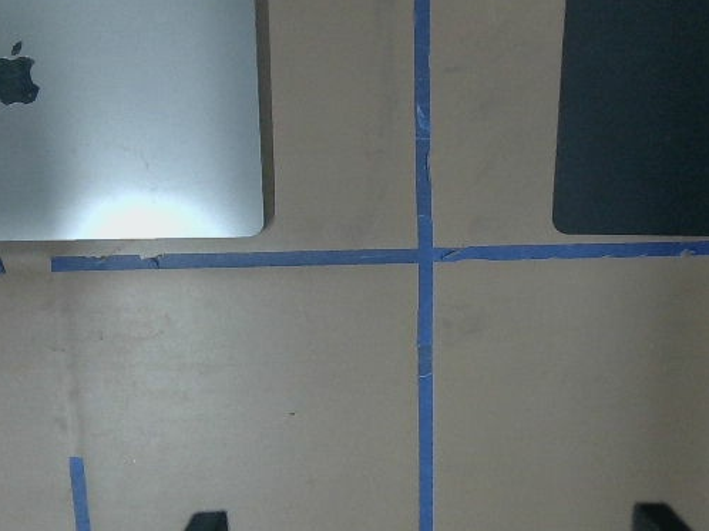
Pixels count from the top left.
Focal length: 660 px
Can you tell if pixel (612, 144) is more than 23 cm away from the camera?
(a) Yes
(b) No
a

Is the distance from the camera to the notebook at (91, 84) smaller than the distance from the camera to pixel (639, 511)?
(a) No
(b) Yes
a

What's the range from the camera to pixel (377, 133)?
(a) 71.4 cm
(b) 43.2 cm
b

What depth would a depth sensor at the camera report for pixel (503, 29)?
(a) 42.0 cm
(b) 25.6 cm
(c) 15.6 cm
a

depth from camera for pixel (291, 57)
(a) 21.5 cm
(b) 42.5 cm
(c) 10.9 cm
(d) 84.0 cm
b

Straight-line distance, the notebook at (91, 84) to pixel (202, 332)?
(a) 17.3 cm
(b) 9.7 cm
a

